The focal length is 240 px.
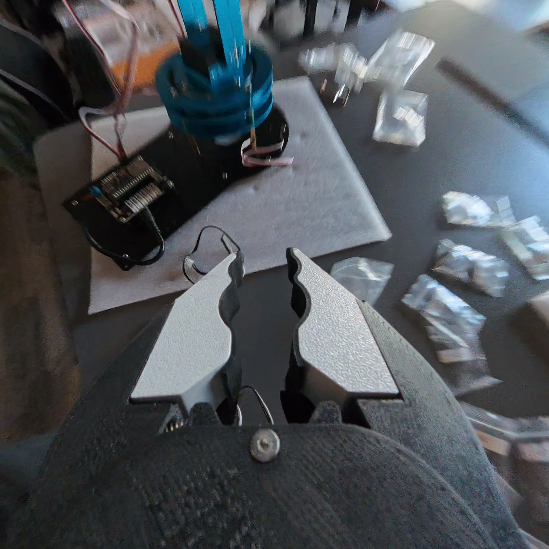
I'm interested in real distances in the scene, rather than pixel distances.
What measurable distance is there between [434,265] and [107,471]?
0.949ft

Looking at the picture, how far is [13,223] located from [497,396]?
231.2 centimetres

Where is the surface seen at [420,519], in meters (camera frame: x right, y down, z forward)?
(0.024, 0.041, 0.041)

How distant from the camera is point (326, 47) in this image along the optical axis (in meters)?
0.399

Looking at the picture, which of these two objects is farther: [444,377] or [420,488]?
[444,377]

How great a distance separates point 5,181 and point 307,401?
98.55 inches

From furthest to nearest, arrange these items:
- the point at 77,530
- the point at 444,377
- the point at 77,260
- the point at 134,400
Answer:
the point at 77,260 > the point at 444,377 > the point at 134,400 > the point at 77,530

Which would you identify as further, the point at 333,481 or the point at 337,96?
the point at 337,96

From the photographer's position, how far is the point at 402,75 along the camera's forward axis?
35.8 centimetres

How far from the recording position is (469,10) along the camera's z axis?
43.4cm

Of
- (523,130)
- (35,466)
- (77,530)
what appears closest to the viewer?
(77,530)

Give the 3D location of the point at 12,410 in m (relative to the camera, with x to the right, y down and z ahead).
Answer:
(-1.230, 0.639, 1.114)

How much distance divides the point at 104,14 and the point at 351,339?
1.782 meters

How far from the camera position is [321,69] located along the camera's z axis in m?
0.375

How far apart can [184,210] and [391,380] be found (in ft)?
0.860

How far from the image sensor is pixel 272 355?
0.221m

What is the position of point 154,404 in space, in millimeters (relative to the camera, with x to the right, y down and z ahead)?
(-30, 33, 61)

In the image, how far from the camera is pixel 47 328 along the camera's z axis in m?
1.261

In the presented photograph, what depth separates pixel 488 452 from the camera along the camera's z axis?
0.191m

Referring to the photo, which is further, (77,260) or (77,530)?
(77,260)

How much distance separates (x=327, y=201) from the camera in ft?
0.921

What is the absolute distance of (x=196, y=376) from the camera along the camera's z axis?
67 mm

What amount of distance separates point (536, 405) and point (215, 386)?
0.279 metres
